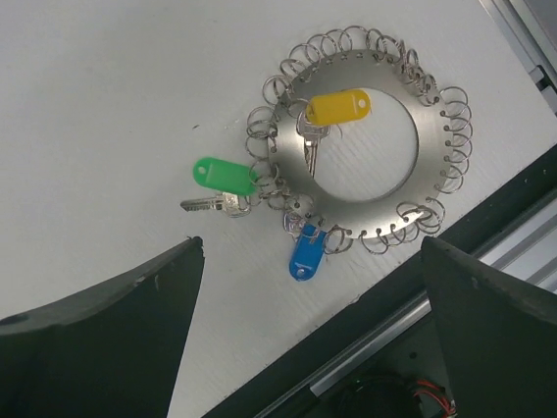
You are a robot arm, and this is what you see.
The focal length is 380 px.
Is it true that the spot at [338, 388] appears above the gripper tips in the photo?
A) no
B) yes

A

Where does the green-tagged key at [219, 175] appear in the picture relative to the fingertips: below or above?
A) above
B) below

A

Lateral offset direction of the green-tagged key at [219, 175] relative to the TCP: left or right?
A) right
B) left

B

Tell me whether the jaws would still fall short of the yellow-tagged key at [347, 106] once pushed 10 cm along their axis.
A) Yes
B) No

A

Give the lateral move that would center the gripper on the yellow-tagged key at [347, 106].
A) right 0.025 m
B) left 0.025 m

A

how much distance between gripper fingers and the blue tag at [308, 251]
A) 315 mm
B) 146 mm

B

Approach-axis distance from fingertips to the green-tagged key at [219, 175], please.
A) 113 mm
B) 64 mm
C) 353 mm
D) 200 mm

A

